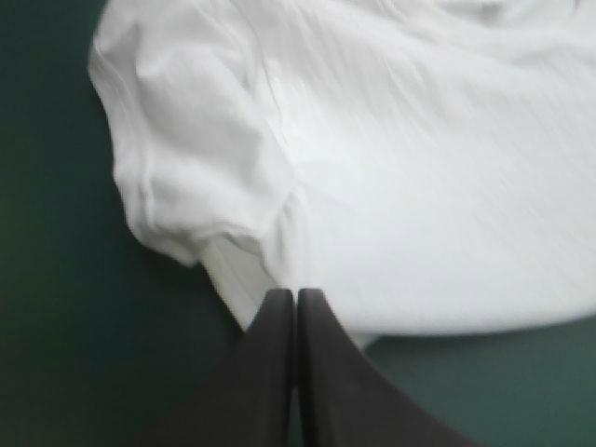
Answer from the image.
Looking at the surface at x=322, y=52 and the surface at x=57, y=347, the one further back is the surface at x=322, y=52.
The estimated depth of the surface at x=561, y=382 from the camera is 0.208 metres.
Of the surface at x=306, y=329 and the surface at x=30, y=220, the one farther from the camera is the surface at x=30, y=220.
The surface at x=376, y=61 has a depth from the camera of 0.273 metres.
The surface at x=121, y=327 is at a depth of 0.203 metres.
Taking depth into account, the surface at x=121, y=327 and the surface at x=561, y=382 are 0.197 metres apart.
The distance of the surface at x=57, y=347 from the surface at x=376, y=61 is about 0.222 metres.
